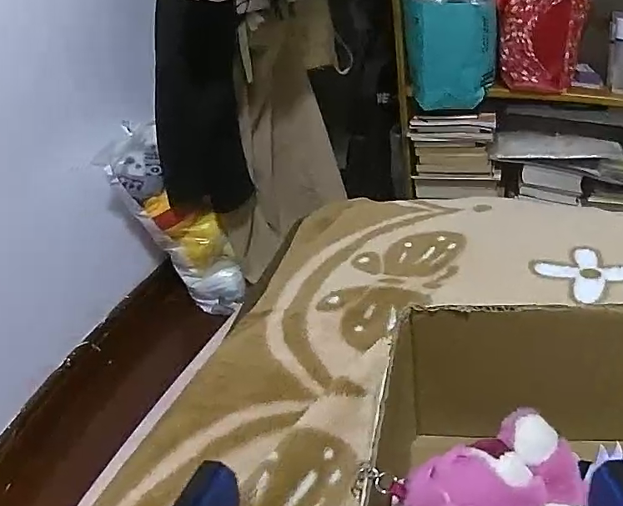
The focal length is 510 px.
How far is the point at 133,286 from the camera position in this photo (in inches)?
48.90

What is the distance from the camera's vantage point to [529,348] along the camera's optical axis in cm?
23.8

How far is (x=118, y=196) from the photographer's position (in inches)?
45.36

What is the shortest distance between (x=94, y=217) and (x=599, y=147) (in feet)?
3.791

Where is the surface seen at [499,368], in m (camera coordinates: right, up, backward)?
(0.097, -0.060, -0.250)

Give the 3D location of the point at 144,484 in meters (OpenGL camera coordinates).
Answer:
(-0.125, -0.157, -0.326)

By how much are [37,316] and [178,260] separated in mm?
362

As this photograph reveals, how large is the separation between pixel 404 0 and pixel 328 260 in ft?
2.312

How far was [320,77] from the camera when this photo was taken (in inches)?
44.16

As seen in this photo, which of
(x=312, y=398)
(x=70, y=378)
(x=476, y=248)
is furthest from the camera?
(x=70, y=378)

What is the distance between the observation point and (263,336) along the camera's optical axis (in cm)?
45.0

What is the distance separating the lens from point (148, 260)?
1.275 meters

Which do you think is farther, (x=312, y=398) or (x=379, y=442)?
(x=312, y=398)

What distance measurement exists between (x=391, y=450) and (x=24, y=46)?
3.388 ft

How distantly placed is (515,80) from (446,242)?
678 millimetres

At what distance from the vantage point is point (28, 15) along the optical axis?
845 millimetres

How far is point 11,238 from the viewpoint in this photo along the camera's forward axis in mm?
911

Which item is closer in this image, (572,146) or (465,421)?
(465,421)

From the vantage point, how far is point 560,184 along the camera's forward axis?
108.7cm

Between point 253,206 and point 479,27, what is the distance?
61.7 centimetres

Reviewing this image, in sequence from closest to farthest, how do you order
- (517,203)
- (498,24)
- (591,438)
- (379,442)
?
1. (379,442)
2. (591,438)
3. (517,203)
4. (498,24)

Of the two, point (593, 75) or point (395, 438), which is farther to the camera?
point (593, 75)

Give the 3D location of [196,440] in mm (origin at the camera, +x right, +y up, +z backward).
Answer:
(-88, -133, -353)
